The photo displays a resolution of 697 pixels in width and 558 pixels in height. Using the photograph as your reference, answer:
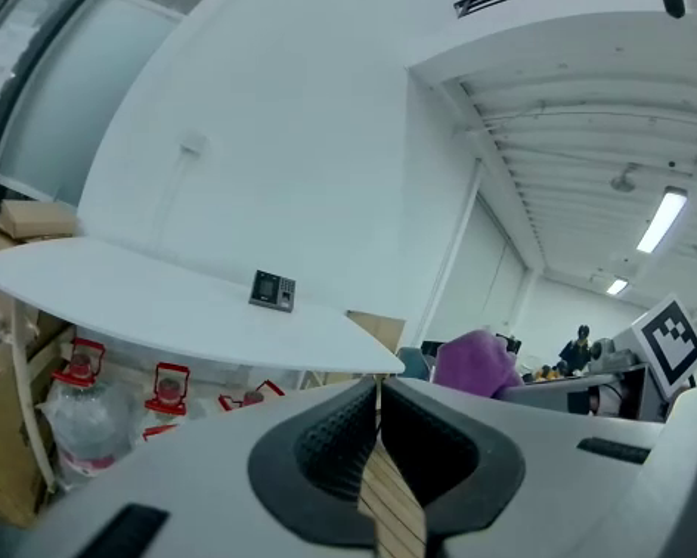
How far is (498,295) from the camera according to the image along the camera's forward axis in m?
3.621

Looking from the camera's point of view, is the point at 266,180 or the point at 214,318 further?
the point at 266,180

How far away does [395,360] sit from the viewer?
2.298 feet

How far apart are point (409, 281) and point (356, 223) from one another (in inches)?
28.53

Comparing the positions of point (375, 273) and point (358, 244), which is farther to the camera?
point (375, 273)

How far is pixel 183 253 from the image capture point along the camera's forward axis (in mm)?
882

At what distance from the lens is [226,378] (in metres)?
0.735

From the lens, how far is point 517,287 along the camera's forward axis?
4.361 metres

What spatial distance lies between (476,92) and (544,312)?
540.9cm

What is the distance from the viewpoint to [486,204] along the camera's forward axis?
2.530m

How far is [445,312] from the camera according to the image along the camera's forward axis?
100.90 inches

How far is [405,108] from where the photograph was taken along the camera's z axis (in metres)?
1.292

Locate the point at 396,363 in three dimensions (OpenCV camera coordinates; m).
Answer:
(0.150, 0.274, 0.677)

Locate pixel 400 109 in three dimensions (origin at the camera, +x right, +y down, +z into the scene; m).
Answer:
(0.332, -1.167, 1.280)

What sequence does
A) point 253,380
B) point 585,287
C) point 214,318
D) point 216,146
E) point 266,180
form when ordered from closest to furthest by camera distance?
point 214,318 < point 253,380 < point 216,146 < point 266,180 < point 585,287

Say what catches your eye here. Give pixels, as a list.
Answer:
- table (154, 303)

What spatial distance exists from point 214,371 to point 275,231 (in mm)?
684

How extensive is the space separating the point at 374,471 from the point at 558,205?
12.153 ft
